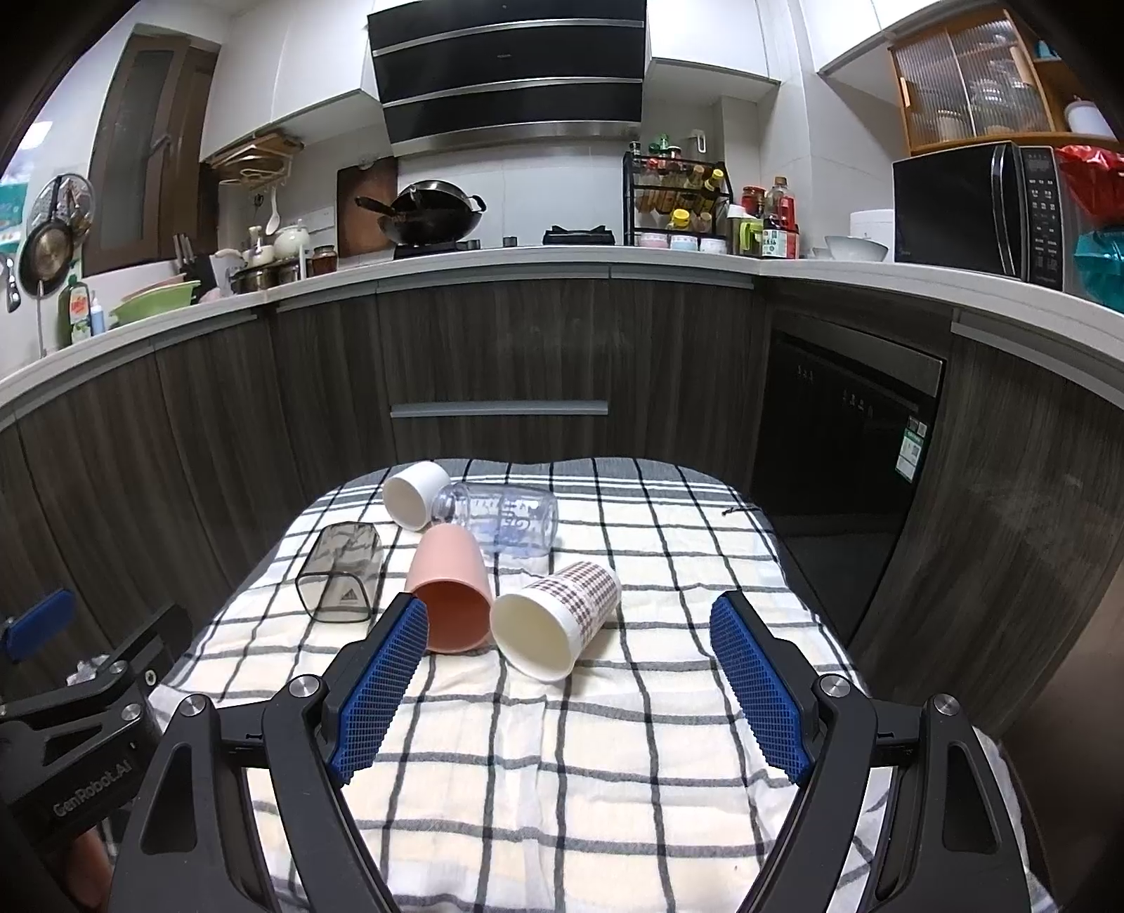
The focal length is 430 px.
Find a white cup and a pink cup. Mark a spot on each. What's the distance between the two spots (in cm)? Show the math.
White cup: pixel (407, 492), depth ≈ 46.0 cm
Pink cup: pixel (447, 575), depth ≈ 30.2 cm
Offset across the image ≈ 10.7 cm
Depth offset = 46.0 − 30.2 = 15.8 cm
Straight-line distance = √(offset across the image² + depth offset²) = √(10.7² + 15.8²) = 19.1 cm
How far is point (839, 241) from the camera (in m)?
0.69
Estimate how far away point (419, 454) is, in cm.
116.8
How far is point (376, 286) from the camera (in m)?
0.95
